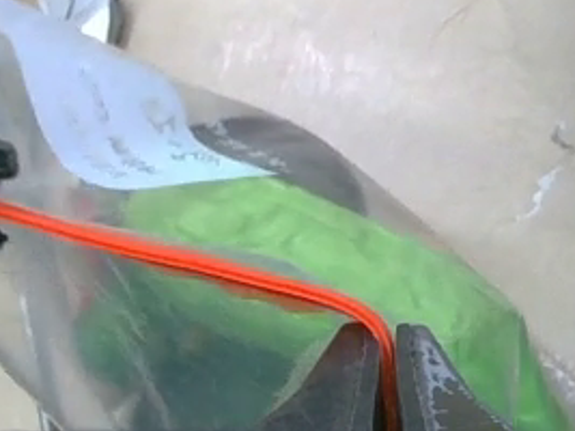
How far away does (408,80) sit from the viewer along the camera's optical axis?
439 mm

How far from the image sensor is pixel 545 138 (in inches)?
16.08

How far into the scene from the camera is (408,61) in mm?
441

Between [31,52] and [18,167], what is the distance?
0.134 feet

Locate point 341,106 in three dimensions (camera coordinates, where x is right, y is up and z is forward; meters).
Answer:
(0.027, 0.052, 0.447)

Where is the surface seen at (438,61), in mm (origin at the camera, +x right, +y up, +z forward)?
(72, 73, 435)

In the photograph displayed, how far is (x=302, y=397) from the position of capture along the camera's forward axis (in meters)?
0.11

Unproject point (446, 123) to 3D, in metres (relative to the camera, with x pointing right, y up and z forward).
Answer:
(0.074, 0.042, 0.427)

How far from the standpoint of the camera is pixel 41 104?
203 mm

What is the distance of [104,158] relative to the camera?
0.661 ft

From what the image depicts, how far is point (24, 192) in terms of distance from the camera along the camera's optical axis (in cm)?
19.1

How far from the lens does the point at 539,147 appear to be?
40.9 cm

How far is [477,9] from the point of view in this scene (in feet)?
1.43
